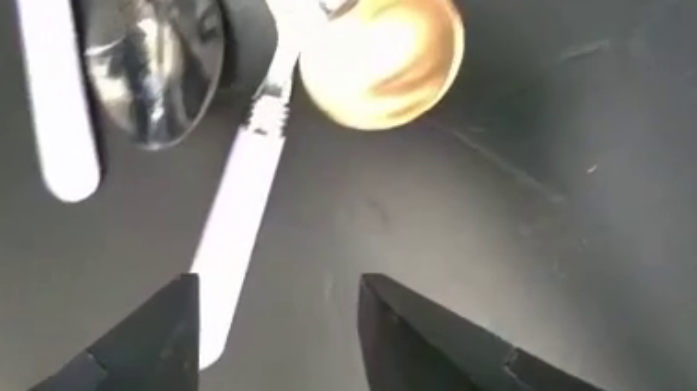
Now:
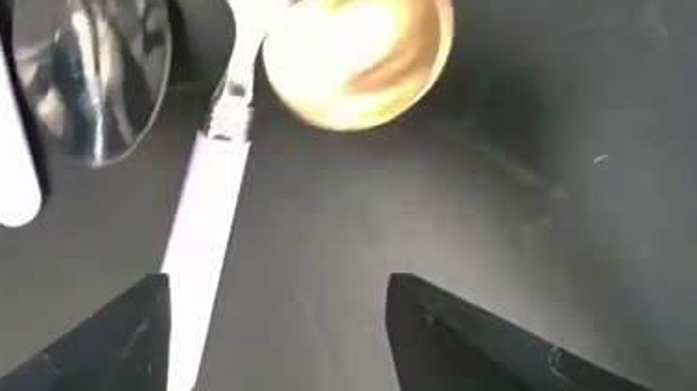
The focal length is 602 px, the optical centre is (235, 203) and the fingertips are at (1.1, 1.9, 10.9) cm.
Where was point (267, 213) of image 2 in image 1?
[297, 199]
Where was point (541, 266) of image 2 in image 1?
[540, 263]
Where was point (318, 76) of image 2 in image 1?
[346, 80]
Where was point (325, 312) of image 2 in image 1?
[341, 293]
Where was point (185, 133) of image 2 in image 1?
[228, 128]
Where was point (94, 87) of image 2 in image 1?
[156, 81]
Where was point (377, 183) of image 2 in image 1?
[394, 177]
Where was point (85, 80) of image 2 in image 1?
[148, 74]
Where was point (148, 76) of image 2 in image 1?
[203, 70]
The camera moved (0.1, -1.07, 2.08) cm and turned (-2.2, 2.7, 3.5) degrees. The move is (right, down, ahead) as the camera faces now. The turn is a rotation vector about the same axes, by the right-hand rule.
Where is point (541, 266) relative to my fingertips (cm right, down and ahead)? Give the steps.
Match in image 1: (540, 263)
Lens distortion: small
Corrected for the turn = (540, 263) rotated by (2.2, -2.7, -3.5) degrees = (507, 221)
Parallax in y = 221 - 266 = -45 px
Pixels from centre = 221 - 203 = 18 px
Depth = (focal length * move down - pixels from centre * move ahead) / parallax = (602 * (-1.07) - 18 * 2.08) / (-45) = (-644.14 - 37.44) / (-45) = -681.58 / (-45) = 15.1 cm
Right of the camera = (x - centre x) * depth / focal length = (541 - 235) * 15.1 / 602 = 7.7 cm
Down from the camera = (y - centre y) * depth / focal length = (266 - 203) * 15.1 / 602 = 1.6 cm
From the fingertips = (right, down, depth) - fingertips = (7.7, 1.6, 15.1) - (1.1, 1.9, 10.9) = (6.6, -0.3, 4.2) cm
Between the fingers? no
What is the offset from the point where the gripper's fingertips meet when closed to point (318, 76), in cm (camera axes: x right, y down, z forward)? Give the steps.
Match in image 1: (346, 80)
Lens distortion: small
Corrected for the turn = (346, 80) rotated by (2.2, -2.7, -3.5) degrees = (309, 51)
Parallax in y = 51 - 76 = -25 px
Pixels from centre = 51 - 203 = -152 px
Depth = (focal length * move down - pixels from centre * move ahead) / parallax = (602 * (-1.07) - (-152) * 2.08) / (-25) = (-644.14 - (-316.16)) / (-25) = -327.98 / (-25) = 13.1 cm
Right of the camera = (x - centre x) * depth / focal length = (318 - 235) * 13.1 / 602 = 1.8 cm
Down from the camera = (y - centre y) * depth / focal length = (76 - 203) * 13.1 / 602 = -2.8 cm
From the fingertips = (right, down, depth) - fingertips = (1.8, -2.8, 13.1) - (1.1, 1.9, 10.9) = (0.7, -4.7, 2.2) cm
Between the fingers? no
